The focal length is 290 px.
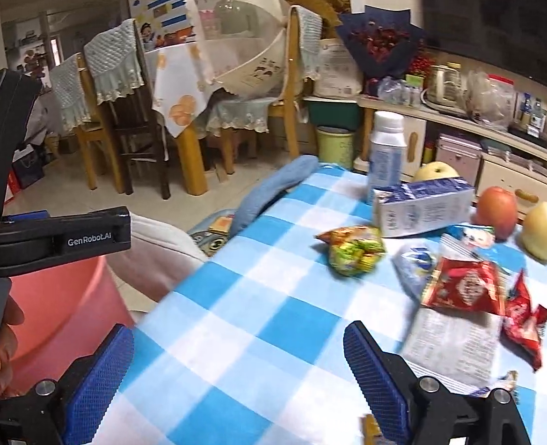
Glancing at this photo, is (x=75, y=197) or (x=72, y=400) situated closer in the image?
(x=72, y=400)

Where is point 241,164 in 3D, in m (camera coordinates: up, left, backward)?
(0.362, 0.196, -1.773)

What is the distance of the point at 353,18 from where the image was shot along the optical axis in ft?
3.89

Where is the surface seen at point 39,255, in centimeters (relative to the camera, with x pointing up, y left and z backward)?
(-1.3, 10.3, -9.7)

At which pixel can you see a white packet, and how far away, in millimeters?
[450,345], 188 millimeters

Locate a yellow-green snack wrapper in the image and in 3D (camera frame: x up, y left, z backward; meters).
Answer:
(353, 246), at (-0.023, -0.081, -0.285)

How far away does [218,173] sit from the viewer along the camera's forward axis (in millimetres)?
1663

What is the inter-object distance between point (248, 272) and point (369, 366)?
0.735ft

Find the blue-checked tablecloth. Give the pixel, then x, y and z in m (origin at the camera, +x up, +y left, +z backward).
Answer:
(239, 314), at (-0.084, 0.030, -0.256)

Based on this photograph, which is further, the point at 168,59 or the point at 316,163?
the point at 168,59

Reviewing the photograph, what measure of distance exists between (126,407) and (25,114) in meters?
0.21

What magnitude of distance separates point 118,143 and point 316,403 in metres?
1.66

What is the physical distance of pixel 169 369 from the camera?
0.668 feet

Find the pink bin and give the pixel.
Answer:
(61, 309)

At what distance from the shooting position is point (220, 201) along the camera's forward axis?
1399 mm

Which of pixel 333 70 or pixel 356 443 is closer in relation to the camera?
pixel 356 443

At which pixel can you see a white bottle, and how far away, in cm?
(386, 149), 36.1 cm

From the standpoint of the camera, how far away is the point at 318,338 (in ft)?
0.75

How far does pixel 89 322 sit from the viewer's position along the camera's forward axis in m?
0.20

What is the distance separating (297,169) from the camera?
0.50 meters

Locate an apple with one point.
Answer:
(495, 207)

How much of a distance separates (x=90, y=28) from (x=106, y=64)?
157.29 inches

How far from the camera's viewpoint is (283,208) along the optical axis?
1.351 feet
